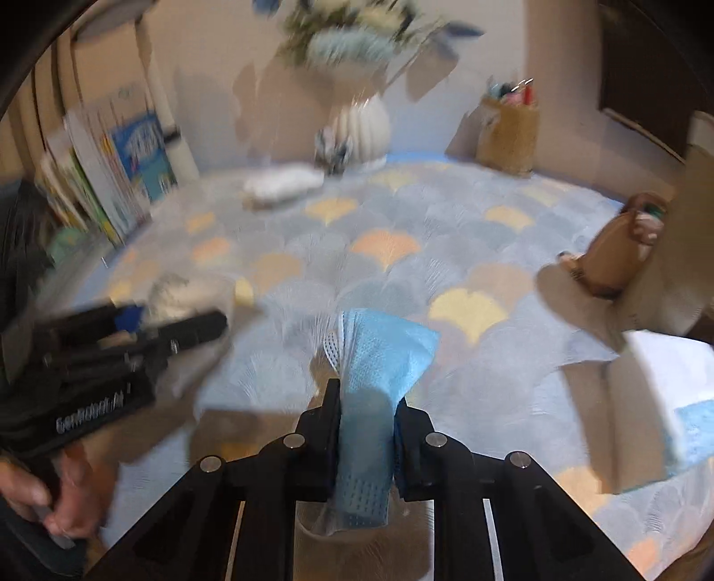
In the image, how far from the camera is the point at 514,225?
0.239 metres

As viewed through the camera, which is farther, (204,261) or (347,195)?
(347,195)

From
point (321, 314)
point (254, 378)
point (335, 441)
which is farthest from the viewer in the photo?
point (321, 314)

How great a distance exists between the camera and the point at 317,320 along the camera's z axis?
0.190 metres

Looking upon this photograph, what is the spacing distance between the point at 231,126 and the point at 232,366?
472 mm

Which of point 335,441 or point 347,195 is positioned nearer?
point 335,441

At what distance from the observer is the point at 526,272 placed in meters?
0.198

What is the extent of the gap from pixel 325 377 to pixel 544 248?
0.229m

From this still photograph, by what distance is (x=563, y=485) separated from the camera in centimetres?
9.9

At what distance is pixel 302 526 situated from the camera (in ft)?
0.352

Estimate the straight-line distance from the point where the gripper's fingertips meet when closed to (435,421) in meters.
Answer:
0.047

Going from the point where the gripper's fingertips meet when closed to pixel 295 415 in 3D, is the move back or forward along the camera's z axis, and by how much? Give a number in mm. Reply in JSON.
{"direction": "forward", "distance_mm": 20}

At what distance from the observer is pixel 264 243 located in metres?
0.257

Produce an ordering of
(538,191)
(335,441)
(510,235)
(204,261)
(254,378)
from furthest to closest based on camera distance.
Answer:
(538,191)
(204,261)
(510,235)
(254,378)
(335,441)

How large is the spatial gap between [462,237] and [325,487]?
23.1 centimetres

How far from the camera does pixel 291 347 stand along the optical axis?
0.179 m

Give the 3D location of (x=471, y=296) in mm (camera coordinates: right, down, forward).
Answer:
(82, -15, 190)

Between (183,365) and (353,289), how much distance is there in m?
0.145

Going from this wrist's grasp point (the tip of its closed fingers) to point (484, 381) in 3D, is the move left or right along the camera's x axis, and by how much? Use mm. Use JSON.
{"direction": "right", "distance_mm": 74}

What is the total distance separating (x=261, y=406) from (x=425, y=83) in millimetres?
469

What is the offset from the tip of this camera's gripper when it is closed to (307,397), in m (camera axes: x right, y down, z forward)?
(-0.032, 0.012, 0.027)

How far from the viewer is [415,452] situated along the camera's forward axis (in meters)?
0.075

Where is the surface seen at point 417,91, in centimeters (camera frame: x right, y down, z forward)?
(9.0, -35.1, 31.7)

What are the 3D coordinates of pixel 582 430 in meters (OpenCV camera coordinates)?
(0.136, 0.069, 0.116)

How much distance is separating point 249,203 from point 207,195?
0.374 ft

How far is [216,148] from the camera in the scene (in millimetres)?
420

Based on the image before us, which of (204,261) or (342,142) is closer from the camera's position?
(204,261)
